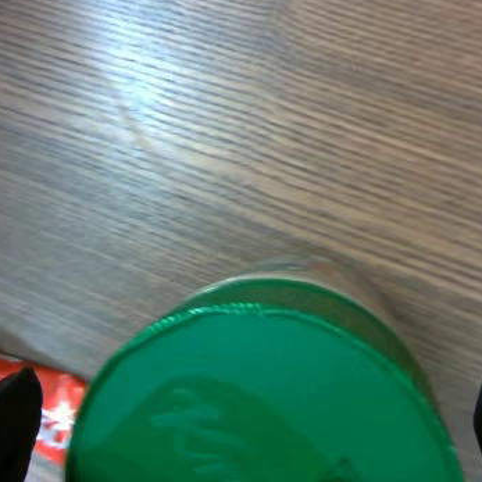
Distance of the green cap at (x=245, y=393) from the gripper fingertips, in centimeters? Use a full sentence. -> The gap from the gripper tips to the green cap at (x=245, y=393) is around 2.4 centimeters.
